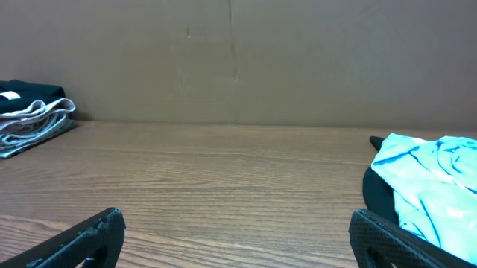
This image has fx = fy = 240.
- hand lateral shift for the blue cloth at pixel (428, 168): 317 millimetres to the right.
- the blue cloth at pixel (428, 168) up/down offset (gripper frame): 148 millimetres down.
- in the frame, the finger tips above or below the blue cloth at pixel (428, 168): Below.
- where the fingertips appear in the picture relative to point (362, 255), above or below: Above.
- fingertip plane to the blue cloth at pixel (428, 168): 268 millimetres.
